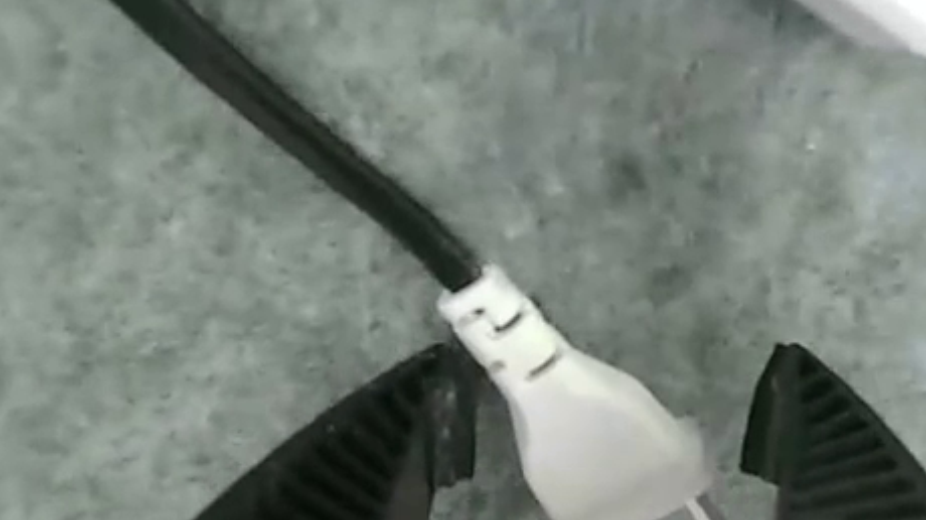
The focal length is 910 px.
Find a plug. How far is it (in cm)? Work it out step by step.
Location: (610, 460)
Edges: (522, 463), (654, 400)
Size in the image = sqrt((654 - 522)**2 + (463 - 400)**2) = 146 px
Real size ~ 1.9 cm
Depth = focal length * real size / size in the image = 910 * 1.9 / 146 = 11.8 cm
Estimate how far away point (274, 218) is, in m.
0.11
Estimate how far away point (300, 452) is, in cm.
10.0
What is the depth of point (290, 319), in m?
0.11
